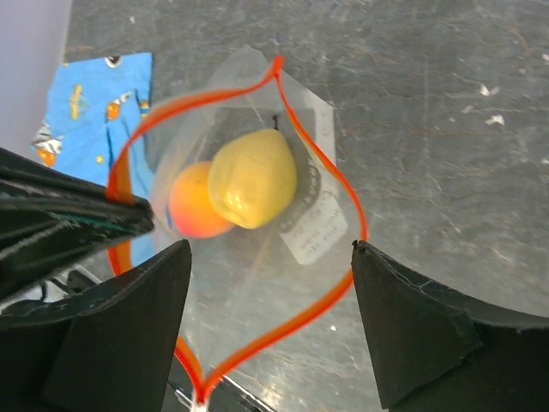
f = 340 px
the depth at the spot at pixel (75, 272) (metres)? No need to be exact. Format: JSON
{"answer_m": 0.53}
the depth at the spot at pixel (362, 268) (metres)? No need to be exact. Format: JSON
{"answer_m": 0.13}
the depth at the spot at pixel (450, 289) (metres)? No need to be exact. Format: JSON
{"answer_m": 0.09}
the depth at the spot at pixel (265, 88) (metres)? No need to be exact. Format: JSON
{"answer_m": 0.35}
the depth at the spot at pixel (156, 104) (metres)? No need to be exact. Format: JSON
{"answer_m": 0.43}
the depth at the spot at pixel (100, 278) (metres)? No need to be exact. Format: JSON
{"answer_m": 0.51}
